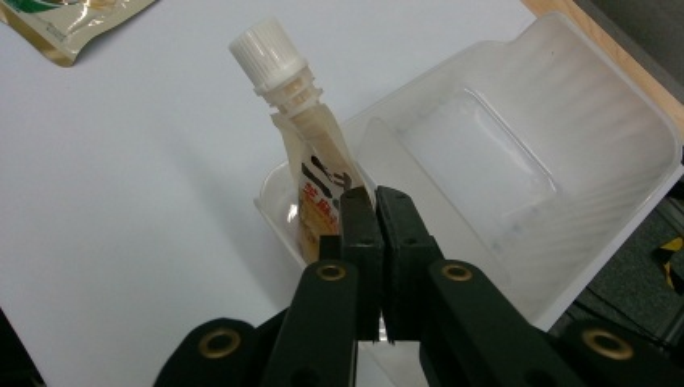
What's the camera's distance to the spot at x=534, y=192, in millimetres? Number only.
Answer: 289
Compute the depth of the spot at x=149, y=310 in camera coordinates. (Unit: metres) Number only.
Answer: 0.220
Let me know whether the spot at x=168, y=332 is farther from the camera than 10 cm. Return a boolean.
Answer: true
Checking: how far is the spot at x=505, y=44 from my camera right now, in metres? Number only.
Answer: 0.261
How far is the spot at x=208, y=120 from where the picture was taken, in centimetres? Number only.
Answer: 26.4
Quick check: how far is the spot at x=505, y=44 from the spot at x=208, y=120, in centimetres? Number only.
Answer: 23.1
